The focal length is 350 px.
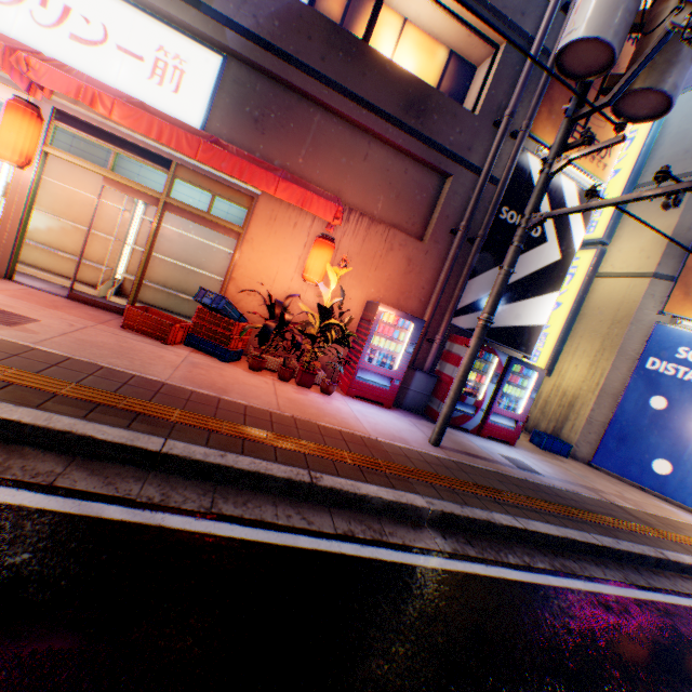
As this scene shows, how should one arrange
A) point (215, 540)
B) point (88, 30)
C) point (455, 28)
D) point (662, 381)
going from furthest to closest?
point (662, 381) → point (455, 28) → point (88, 30) → point (215, 540)

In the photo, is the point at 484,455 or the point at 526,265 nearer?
the point at 484,455

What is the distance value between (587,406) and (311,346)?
8.88 m

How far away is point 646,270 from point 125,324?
43.5 feet

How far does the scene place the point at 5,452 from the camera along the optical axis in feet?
8.29

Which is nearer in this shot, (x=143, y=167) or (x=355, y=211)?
(x=355, y=211)

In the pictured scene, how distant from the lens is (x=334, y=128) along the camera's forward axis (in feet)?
23.9

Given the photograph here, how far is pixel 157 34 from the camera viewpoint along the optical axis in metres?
6.21

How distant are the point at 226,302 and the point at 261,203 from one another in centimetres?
233

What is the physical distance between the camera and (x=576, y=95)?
4430 millimetres

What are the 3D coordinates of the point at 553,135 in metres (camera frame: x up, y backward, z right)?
(4.90, -8.06, 4.82)

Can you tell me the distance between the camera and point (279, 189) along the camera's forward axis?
6.08 meters

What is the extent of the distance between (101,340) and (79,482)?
10.4ft

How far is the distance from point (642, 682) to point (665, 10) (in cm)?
807

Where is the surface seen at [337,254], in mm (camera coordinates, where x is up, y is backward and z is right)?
(1988, -7527, -176)

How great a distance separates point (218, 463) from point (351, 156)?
6.89 meters

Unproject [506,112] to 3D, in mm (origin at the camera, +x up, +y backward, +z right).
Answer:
(5090, -7559, 3508)

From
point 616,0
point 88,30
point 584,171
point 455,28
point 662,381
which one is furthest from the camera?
point 662,381

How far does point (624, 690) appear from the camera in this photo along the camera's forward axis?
254 cm

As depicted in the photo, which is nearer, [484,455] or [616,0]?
[616,0]

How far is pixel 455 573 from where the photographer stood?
315 centimetres

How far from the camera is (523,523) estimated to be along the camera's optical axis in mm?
4262

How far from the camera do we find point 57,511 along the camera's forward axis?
2223mm
